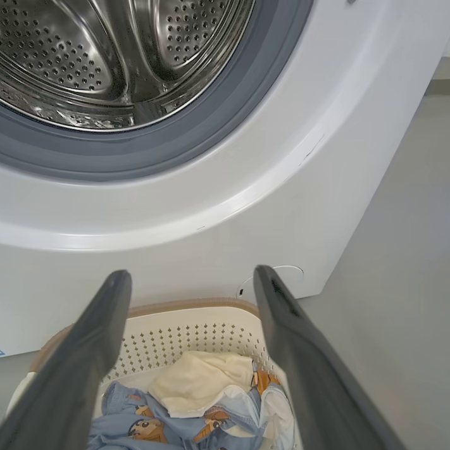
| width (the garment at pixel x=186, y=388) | 7 cm |
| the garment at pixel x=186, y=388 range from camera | 39 cm |
